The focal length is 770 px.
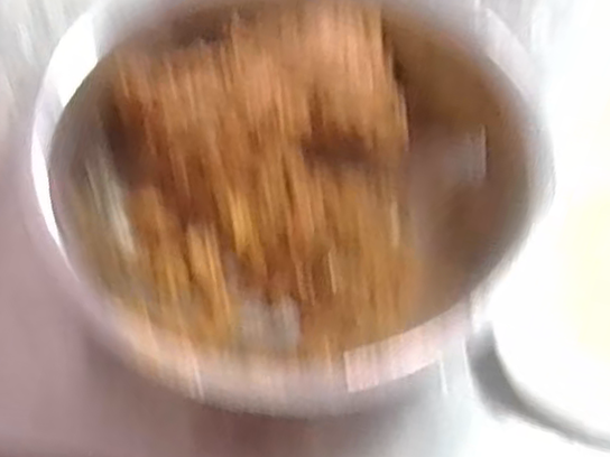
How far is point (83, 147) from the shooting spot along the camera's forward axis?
0.46 metres

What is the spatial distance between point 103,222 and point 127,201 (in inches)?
1.24

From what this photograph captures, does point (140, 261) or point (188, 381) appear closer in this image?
point (188, 381)

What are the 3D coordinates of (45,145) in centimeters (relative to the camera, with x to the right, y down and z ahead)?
(-14.4, -4.7, 42.0)

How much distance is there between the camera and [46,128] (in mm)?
422

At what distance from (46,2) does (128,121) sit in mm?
159

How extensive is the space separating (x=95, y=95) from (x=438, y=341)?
0.811 ft

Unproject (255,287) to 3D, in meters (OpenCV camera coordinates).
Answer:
(-0.030, 0.035, 0.459)

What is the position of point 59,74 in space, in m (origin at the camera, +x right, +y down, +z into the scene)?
(-0.139, -0.088, 0.431)

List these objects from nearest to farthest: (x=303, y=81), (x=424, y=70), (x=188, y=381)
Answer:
(x=188, y=381), (x=303, y=81), (x=424, y=70)

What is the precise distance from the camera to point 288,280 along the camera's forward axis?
44.7 cm

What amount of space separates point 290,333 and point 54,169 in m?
0.17

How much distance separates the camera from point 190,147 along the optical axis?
455 mm

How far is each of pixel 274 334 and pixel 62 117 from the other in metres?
0.18

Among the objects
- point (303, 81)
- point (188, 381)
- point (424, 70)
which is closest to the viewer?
point (188, 381)

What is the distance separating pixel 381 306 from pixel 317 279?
40mm

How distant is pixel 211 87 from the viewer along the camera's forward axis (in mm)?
456

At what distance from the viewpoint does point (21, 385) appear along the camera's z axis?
0.44m

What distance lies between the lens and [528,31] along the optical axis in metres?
0.60

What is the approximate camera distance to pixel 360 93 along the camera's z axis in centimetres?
45.1

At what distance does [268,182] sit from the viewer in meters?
0.43

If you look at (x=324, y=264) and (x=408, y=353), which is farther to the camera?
(x=324, y=264)

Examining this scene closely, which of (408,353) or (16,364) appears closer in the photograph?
(408,353)
